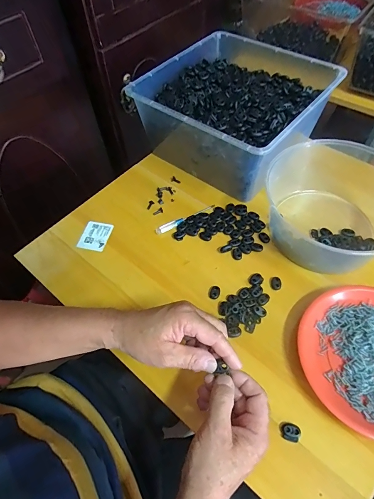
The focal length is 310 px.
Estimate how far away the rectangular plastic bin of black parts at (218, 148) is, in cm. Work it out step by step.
Edges: (165, 61), (307, 139)
Physical size ≈ 33.2 cm
Apparent size = √((307 − 165)² + (139 − 61)²) = 162 px
Distance = focal length × physical size ÷ apparent size = 310 × 33.2 ÷ 162 = 63.5 cm
